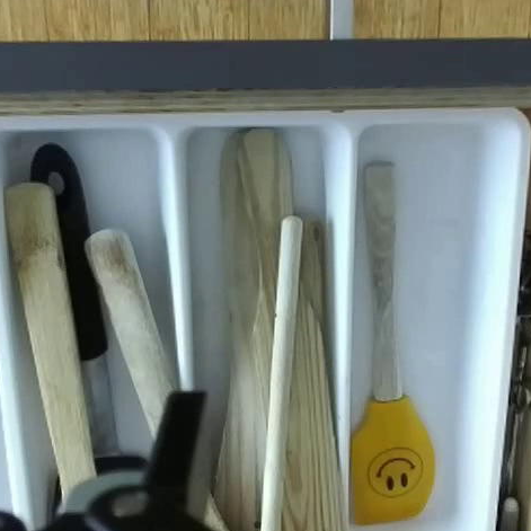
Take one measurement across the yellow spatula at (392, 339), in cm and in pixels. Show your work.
True size: about 22.9 cm
Edge pixels: (392, 167), (392, 521)
Size in the image = 521 - 167 = 354 px
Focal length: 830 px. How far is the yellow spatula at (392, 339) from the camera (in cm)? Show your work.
Distance = focal length * true size / size in the image = 830 * 22.9 / 354 = 53.7 cm
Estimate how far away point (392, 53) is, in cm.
36.6
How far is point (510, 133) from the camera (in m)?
0.448
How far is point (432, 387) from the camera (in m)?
0.520
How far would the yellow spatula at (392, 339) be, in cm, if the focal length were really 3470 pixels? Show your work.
Distance = focal length * true size / size in the image = 3470 * 22.9 / 354 = 224.5 cm
